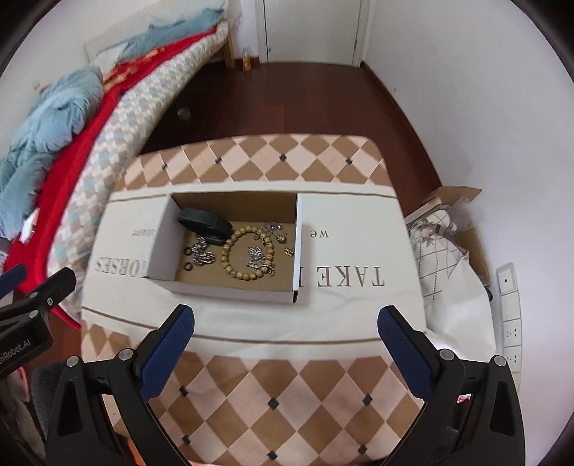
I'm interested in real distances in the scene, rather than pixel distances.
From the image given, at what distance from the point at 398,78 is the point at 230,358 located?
1649 millimetres

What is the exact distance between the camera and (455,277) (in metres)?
0.523

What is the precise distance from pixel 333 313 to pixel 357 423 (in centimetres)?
16.2

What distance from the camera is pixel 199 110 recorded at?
118.9 cm

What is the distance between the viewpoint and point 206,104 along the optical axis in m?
1.219

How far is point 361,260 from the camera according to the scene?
0.299 meters

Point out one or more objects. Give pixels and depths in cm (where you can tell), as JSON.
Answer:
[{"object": "bead bracelet", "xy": [248, 255]}, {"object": "tabletop", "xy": [287, 394], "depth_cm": 22.8}, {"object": "cardboard box", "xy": [230, 289], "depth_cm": 21.6}, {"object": "black case", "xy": [205, 220], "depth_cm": 27.3}]

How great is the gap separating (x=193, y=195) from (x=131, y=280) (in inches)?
6.90

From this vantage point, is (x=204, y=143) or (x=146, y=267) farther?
(x=204, y=143)

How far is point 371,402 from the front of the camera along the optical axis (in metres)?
0.218

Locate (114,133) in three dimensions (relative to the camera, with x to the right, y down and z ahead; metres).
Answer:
(-0.502, -0.325, 0.441)

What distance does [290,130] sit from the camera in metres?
1.064

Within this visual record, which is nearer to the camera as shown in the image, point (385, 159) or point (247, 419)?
point (247, 419)

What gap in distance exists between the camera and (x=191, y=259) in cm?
30.1

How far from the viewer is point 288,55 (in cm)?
146.9

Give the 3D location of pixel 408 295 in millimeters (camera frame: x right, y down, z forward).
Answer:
(175, 74, 276)

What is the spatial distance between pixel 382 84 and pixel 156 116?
5.103ft
